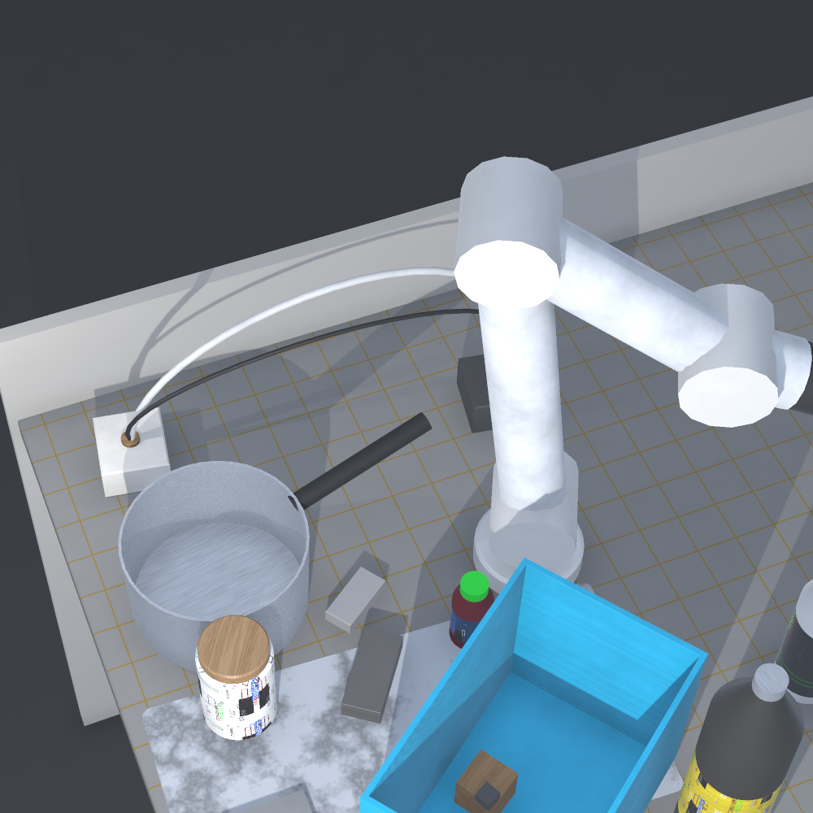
If I'm looking through this camera, how far away is the pot at (228, 547)? Answer in a sentence.
Answer:
The camera is separated from the pot at (228, 547) by 2.05 metres.
For this image, determine the depth of the bottle at (744, 746). Answer in a sentence.
Answer:
In this image, the depth of the bottle at (744, 746) is roughly 1.65 metres.
The bottle at (744, 746) from the spot at (728, 371), distance? Answer in a sentence.
Answer:
A straight line from the bottle at (744, 746) to the spot at (728, 371) would be 0.34 metres long.
Can you tell if the spot at (499, 690) is more than 1 metre away from the camera?
Answer:
yes
Give me the range from the camera to the jar at (236, 677). Answer in a sentence.
Answer:
The estimated depth of the jar at (236, 677) from the camera is 1.80 metres.
depth of the spot at (728, 371)
Answer in a sentence.
Answer:
The camera sees the spot at (728, 371) at a depth of 1.67 metres.
What's the camera depth reading for the spot at (225, 465)? Answer in a sentence.
Answer:
From the look of it, the spot at (225, 465) is 1.98 metres from the camera.
